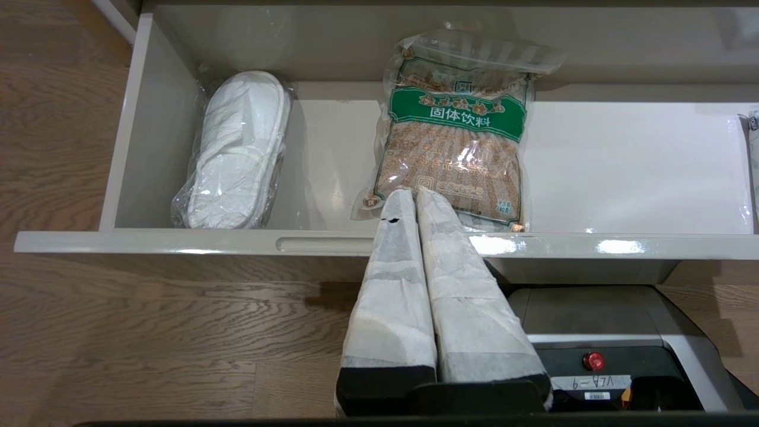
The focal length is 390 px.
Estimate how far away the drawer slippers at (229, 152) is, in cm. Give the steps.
True size ≈ 11.0 cm
Opposite edges: (199, 142), (279, 169)
Apparent size = sqrt((279 - 199)^2 + (169 - 142)^2) = 84 px
Depth = focal length * true size / apparent size = 390 * 11.0 / 84 = 51.1 cm
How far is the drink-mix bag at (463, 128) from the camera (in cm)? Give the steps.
True size ≈ 18.8 cm
Opposite edges: (386, 111), (519, 142)
Apparent size = sqrt((519 - 386)^2 + (142 - 111)^2) = 137 px
Depth = focal length * true size / apparent size = 390 * 18.8 / 137 = 53.5 cm
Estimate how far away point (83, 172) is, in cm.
98.4
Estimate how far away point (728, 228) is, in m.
0.54
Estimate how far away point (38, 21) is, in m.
1.10
